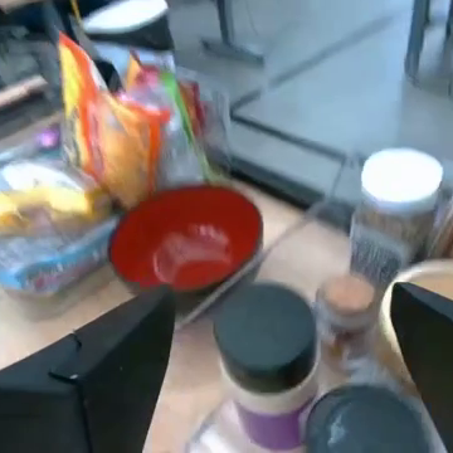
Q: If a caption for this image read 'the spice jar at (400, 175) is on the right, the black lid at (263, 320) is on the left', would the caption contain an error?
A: no
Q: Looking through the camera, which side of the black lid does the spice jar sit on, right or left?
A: right
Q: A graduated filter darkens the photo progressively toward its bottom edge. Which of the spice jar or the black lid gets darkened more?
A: the black lid
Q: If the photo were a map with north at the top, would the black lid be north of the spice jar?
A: no
